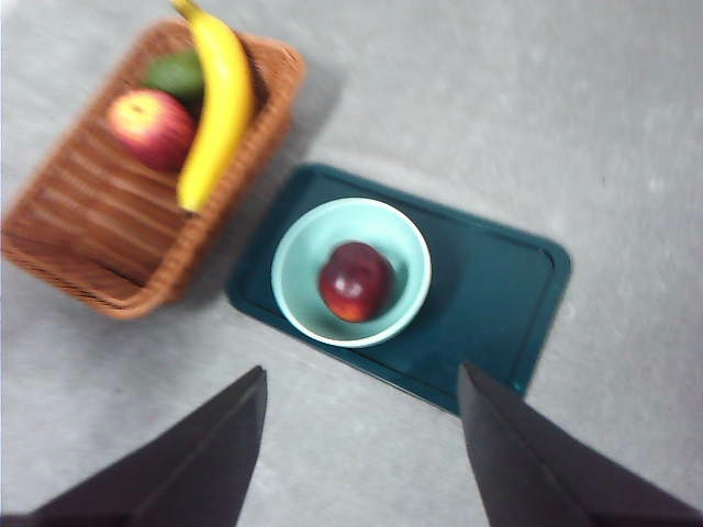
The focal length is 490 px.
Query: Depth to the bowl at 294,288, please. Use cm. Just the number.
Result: 39.6
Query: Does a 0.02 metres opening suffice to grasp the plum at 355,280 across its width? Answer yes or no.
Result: no
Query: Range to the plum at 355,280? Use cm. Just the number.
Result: 37.1
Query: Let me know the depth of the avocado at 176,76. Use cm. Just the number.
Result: 48.7
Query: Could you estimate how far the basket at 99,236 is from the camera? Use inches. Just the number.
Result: 19.3
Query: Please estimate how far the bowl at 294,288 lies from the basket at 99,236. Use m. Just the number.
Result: 0.229
